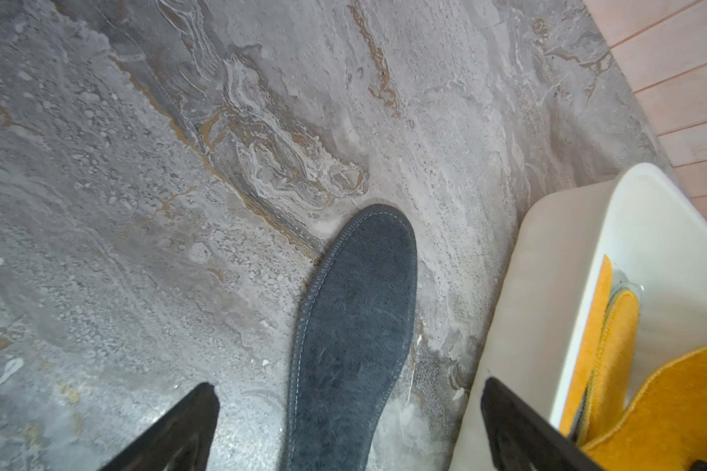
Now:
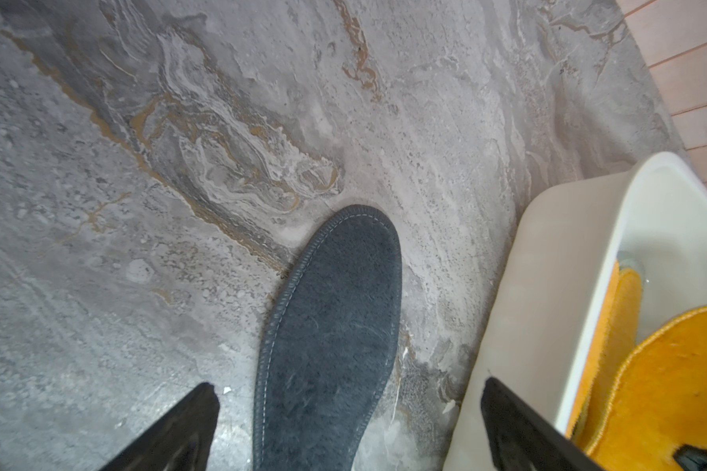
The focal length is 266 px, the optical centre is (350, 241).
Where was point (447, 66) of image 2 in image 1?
[456, 88]
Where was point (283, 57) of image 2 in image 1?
[321, 78]
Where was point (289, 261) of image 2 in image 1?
[321, 251]
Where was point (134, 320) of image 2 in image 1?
[192, 294]
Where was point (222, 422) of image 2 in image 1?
[260, 392]
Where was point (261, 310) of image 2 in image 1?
[296, 292]
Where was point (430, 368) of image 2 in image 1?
[442, 356]
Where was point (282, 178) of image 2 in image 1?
[317, 179]
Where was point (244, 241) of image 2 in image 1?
[285, 231]
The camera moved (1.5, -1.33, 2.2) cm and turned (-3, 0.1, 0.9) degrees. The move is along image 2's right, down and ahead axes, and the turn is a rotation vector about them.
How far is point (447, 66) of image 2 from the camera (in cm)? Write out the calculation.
Match in image 1: (456, 88)
Lens distortion: small, but non-square pixels can throw off triangulation
Depth ≈ 17.8 cm
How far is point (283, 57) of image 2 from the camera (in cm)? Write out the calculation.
Match in image 1: (321, 78)
Lens distortion: small, but non-square pixels can throw off triangulation
Depth ≈ 13.9 cm
